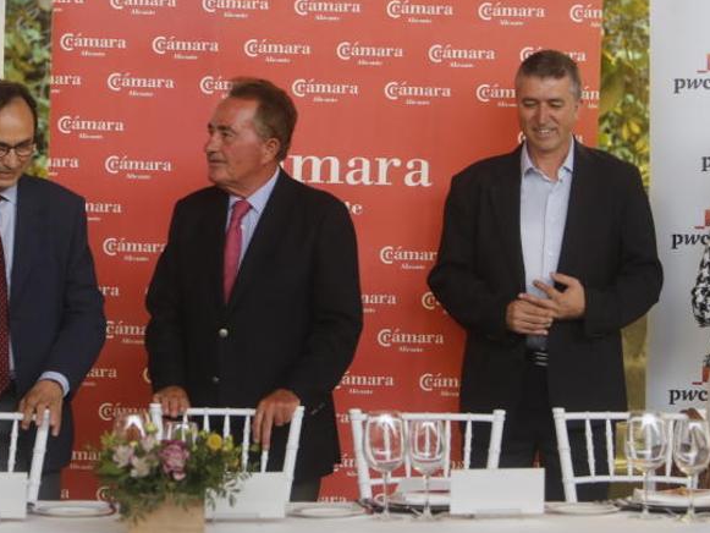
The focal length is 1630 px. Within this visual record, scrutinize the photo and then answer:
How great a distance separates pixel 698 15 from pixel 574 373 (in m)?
1.55

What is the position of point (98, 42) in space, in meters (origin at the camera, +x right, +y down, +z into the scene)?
(-0.91, -0.79, 5.72)

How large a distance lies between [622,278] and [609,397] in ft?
1.25

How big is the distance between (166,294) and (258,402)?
1.48 ft

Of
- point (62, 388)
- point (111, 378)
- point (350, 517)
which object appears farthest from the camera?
point (111, 378)

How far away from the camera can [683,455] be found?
3484 millimetres

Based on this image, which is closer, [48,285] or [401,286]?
[48,285]

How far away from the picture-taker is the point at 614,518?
11.4 feet

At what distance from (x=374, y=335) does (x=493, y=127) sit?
33.4 inches

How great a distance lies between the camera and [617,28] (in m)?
6.13

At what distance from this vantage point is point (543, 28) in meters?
5.81

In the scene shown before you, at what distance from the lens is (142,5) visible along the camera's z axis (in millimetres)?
5728

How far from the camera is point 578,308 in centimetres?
502

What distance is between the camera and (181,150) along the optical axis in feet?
18.8

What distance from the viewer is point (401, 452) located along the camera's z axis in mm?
3366

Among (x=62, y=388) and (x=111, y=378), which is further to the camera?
(x=111, y=378)

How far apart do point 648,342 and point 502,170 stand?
0.94 meters

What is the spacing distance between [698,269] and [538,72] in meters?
1.05

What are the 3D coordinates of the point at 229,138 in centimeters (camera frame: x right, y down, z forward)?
(-38, -38, 488)

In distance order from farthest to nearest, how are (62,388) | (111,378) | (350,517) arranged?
(111,378) > (62,388) > (350,517)

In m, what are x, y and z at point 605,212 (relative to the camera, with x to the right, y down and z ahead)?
(0.80, -0.17, 5.23)

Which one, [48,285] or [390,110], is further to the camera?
[390,110]

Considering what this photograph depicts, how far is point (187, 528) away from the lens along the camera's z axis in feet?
9.92
